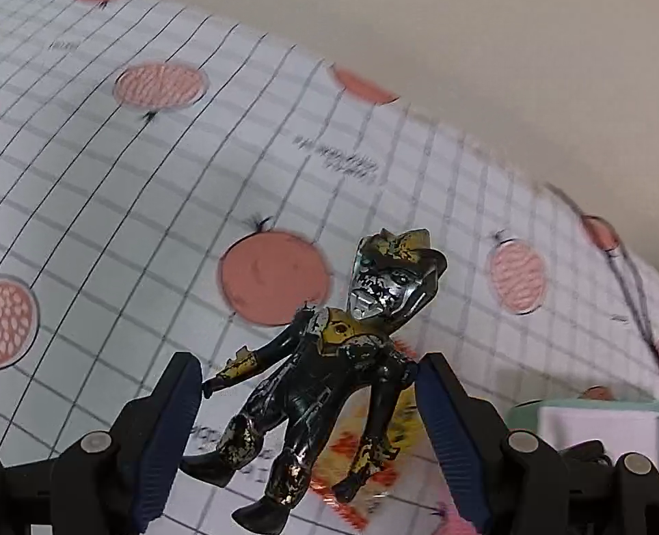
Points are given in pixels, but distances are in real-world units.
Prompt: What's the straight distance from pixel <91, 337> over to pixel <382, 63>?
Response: About 35.2 cm apart.

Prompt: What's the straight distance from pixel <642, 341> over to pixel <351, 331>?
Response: About 40.1 cm apart.

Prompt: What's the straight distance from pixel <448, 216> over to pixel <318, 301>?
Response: About 13.1 cm apart.

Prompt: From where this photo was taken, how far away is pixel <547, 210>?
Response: Roughly 36.5 cm.

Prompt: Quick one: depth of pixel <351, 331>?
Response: Approximately 11.6 cm.

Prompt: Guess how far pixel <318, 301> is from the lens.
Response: Roughly 25.5 cm.

